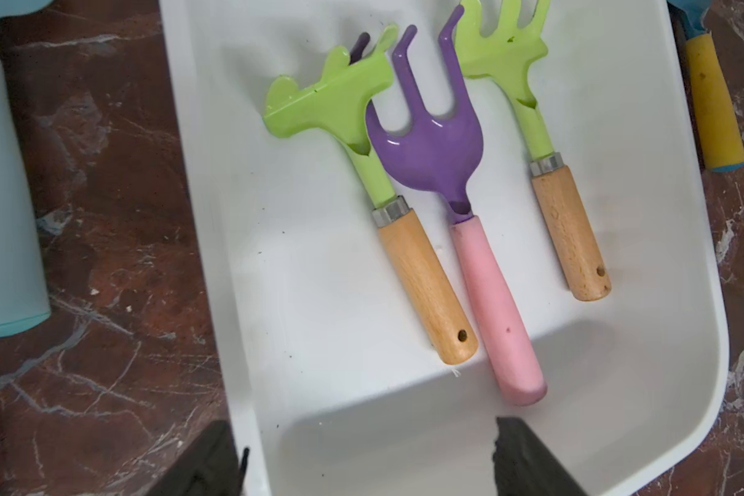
Query: If one person said the yellow handle at (722, 148) is left of the wooden handle at (406, 243) and another said the wooden handle at (406, 243) is left of the yellow handle at (722, 148), which claim would be wrong, the first claim or the second claim?
A. the second claim B. the first claim
Result: B
Query: Which direction of camera yaw, right or left, would bring the yellow handle at (722, 148) closer to the middle of the image?
A. left B. right
Result: B
Query: Using a camera frame where z increases straight out from the lens, is the z value of the yellow handle at (722, 148) smaller than that of the wooden handle at (406, 243)?
A. no B. yes
Result: A
Query: If the camera turned away from the pink handle at (500, 324) by mistake, from which edge of the view would the pink handle at (500, 324) leave, left or right?
A. right B. left
Result: A
Query: If an ultrasonic sensor beside the lens pinged both, which echo would return first: the yellow handle at (722, 148) or the wooden handle at (406, 243)?
A. the yellow handle B. the wooden handle
Result: B
Query: Would rotating the camera to the left push the pink handle at (500, 324) further from the centre of view?
A. no B. yes
Result: B
